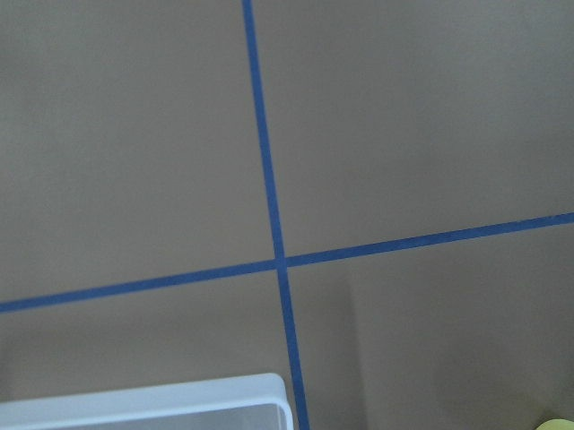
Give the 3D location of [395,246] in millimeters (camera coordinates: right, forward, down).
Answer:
(104, 404, 28)

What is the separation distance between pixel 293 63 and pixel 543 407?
409 millimetres

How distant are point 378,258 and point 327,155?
0.370 ft

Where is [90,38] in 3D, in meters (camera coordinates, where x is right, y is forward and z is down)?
(-0.204, 0.430, -0.186)

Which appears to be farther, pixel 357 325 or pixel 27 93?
pixel 27 93

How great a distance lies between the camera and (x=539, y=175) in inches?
16.07

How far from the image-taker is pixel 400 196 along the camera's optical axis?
1.340ft

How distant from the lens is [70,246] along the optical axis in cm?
40.9

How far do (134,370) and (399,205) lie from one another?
0.300 metres

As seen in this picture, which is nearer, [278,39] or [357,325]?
[357,325]

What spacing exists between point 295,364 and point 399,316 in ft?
0.356

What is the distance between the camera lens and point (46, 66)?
428 millimetres

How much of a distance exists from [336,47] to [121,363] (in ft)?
1.233

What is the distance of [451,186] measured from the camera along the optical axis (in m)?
0.409

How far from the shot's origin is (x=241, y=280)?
15.87 inches

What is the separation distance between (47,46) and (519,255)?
1.705 ft

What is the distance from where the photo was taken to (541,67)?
0.419m

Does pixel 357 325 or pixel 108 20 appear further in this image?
pixel 108 20

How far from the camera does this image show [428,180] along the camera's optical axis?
41.0 cm

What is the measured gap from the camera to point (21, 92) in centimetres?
42.6

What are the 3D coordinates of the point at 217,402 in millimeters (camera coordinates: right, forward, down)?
(-49, 294, 131)
